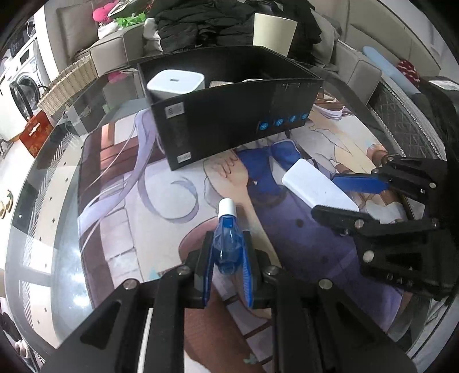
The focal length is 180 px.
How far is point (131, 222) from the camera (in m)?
0.132
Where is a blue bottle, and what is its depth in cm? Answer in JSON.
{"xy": [228, 240], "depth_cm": 10.2}
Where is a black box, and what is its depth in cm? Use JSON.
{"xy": [198, 124], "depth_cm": 12.5}
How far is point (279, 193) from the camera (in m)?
0.154
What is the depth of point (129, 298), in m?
0.054
